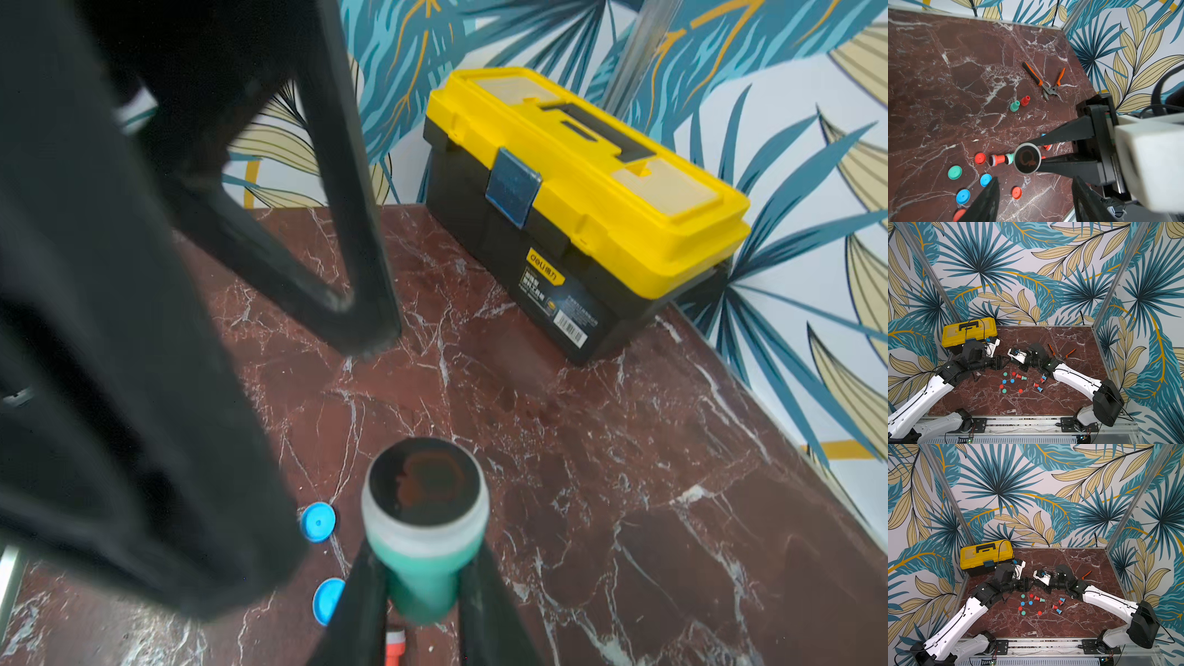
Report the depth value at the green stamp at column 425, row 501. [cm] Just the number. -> 7.4
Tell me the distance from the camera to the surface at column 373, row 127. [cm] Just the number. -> 55.3
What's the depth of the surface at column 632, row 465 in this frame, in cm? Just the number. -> 38.8
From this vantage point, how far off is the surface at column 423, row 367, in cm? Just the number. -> 40.7
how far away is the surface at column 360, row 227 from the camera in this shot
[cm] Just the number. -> 8.3
